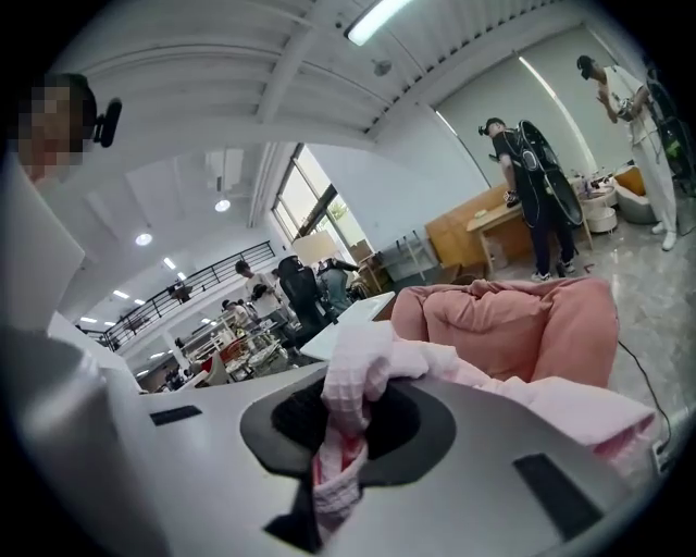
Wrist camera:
Find the real distance, not the image one, between the point at (294,265) and the cloth located at (358,374). No need to be exact. 155 centimetres or so.
Who's closer to the camera, the point at (389,190) or the point at (382,254)? The point at (389,190) is the nearer one.
In this picture, how far from the camera is the point at (300,141)? No need to be exact. Roughly 157 centimetres from the viewpoint.
